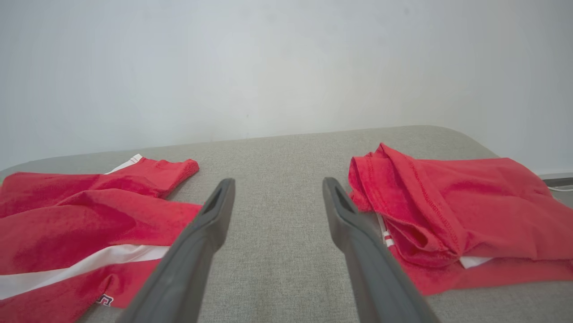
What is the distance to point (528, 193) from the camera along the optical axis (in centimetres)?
21.1

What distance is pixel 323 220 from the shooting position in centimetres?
23.5

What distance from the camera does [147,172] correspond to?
1.018ft

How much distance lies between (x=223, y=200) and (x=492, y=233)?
0.687 feet

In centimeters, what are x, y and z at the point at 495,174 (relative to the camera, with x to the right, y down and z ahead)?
(22.6, 1.2, 22.6)

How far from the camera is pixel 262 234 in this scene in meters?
0.227

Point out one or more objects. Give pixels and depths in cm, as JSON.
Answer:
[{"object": "garment", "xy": [80, 211], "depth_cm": 20.0}]

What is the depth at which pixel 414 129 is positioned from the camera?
417 mm

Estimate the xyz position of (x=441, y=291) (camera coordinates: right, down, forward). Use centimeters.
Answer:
(12.0, 9.9, 16.3)

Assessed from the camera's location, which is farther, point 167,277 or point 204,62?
point 204,62

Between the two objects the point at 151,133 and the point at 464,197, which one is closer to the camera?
the point at 464,197

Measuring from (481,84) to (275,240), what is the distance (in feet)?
2.036

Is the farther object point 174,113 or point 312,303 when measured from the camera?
point 174,113

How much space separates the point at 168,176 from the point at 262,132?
32.7 cm

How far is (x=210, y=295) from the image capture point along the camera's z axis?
18.5 cm

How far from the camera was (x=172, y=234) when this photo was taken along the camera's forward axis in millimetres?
206

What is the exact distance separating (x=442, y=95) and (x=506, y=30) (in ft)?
0.576

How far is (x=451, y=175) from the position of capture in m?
0.218
